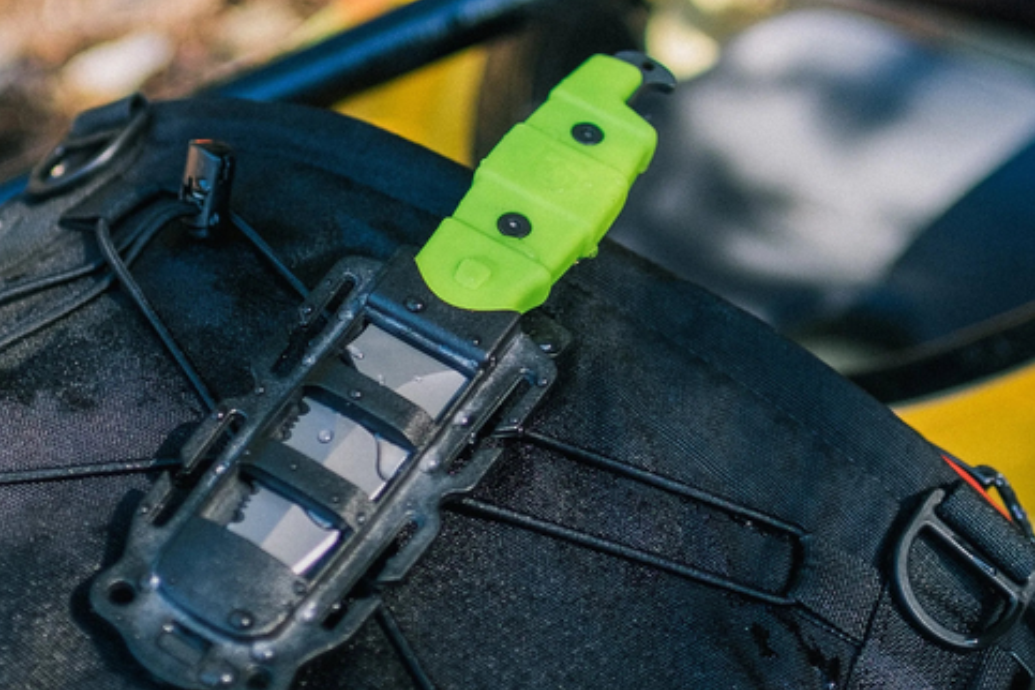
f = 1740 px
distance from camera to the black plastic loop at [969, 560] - 47 centimetres
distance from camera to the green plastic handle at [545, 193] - 49 centimetres
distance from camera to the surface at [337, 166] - 54 centimetres
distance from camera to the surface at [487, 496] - 47 centimetres
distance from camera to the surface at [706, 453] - 48 centimetres
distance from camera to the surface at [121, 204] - 53 centimetres
